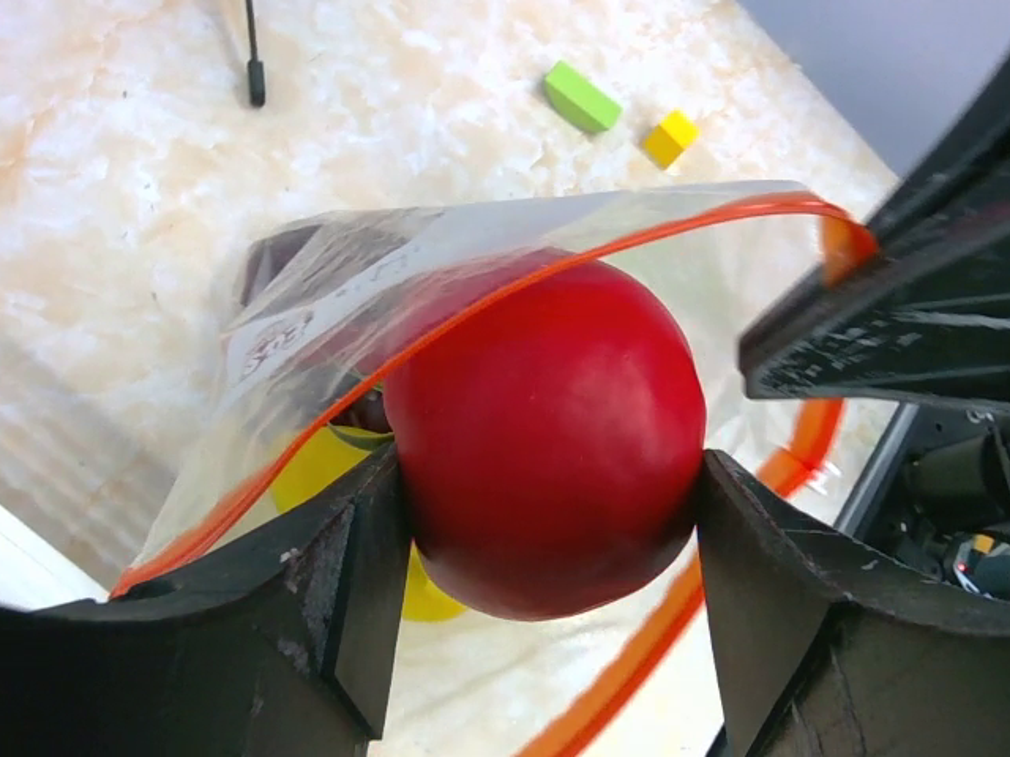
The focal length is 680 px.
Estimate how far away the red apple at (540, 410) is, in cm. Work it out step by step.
Actual size ≈ 6.0 cm
Edge pixels: (504, 300), (604, 602)
Apparent size = √((604 - 504)² + (602 - 300)²) = 318 px
Distance = focal length × actual size / apparent size = 680 × 6.0 / 318 = 12.8 cm
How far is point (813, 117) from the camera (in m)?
0.583
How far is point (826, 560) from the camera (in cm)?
8.5
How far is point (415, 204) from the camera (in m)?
0.396
